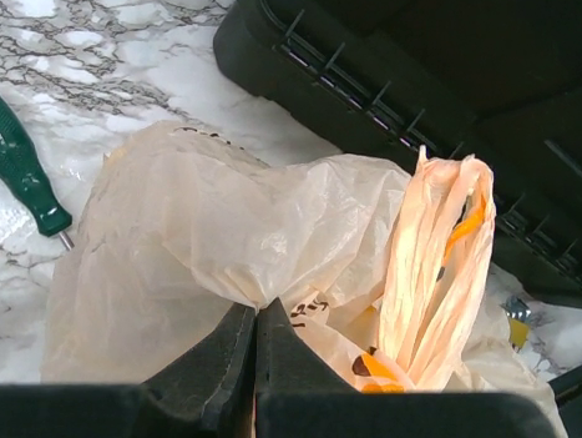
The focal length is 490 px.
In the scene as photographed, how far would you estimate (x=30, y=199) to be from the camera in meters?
0.263

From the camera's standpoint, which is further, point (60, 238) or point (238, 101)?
point (238, 101)

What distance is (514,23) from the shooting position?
0.664 feet

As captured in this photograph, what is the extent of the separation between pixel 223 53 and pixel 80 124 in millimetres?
98

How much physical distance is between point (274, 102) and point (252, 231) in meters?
0.227

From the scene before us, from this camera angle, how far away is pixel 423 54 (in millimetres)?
232

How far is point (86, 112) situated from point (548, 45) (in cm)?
24.6

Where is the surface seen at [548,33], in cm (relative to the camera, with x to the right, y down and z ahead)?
(10.3, -7.4, 20.0)

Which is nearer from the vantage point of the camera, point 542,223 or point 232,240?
point 232,240

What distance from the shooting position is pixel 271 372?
8.5cm

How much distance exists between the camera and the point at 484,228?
0.189 meters

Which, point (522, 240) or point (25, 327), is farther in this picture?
point (522, 240)

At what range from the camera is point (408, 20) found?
0.717ft

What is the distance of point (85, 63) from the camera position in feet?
0.968

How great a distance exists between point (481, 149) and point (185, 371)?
0.753 ft

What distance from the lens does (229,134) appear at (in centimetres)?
33.5

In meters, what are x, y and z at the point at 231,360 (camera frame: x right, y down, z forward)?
(-0.011, 0.027, 0.091)

